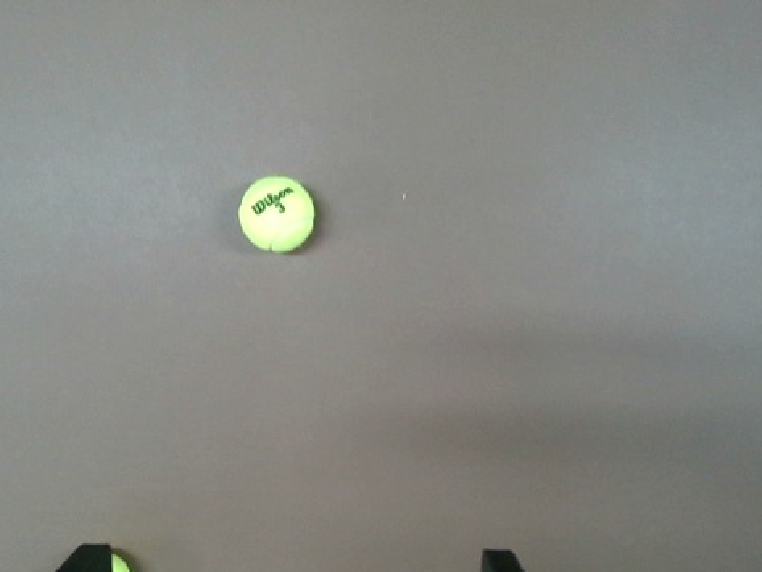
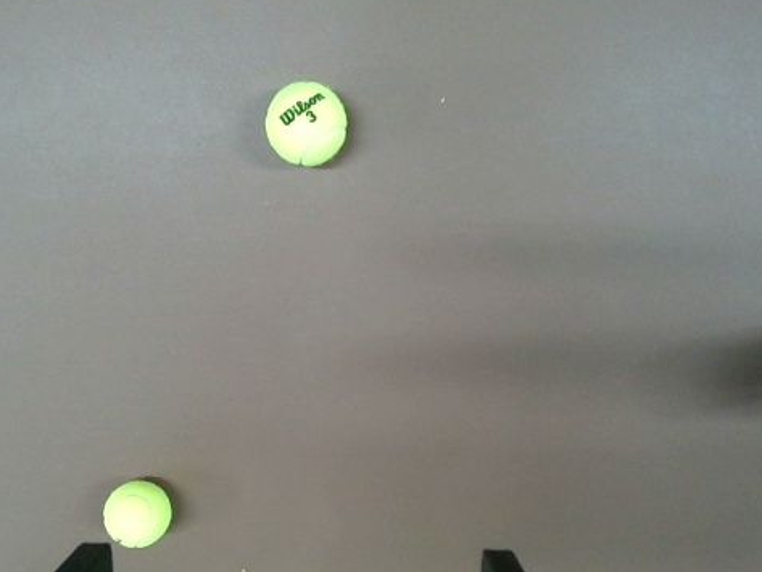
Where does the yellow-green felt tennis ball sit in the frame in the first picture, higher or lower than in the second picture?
lower

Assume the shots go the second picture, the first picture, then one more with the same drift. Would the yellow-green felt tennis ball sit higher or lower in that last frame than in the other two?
lower

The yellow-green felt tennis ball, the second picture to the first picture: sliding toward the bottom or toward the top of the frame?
toward the bottom

